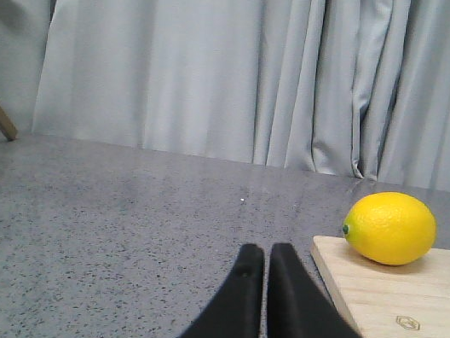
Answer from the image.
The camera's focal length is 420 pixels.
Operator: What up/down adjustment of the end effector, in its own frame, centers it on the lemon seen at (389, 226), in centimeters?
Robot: Down by 11.4 centimeters.
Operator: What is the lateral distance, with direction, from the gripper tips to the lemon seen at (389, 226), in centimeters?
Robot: Right by 10.8 centimeters.
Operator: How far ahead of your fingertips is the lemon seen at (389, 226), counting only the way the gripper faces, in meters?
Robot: 0.218 meters.
